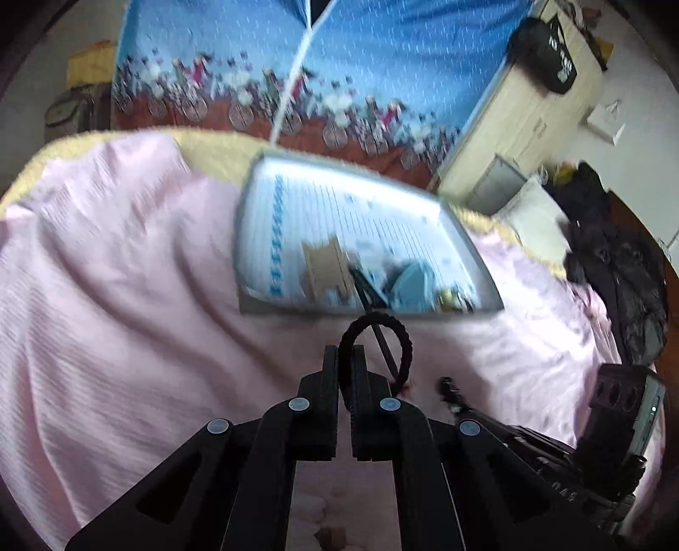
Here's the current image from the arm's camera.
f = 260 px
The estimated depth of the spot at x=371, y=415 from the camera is 7.5 cm.
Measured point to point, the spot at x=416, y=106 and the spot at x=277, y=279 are 94.1 cm apart.
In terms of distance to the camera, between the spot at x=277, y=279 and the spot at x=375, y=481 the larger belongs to the spot at x=277, y=279.
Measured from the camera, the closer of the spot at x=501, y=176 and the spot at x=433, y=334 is the spot at x=433, y=334.
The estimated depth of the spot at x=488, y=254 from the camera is 41.1 cm.
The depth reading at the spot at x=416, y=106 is 79.7 cm.
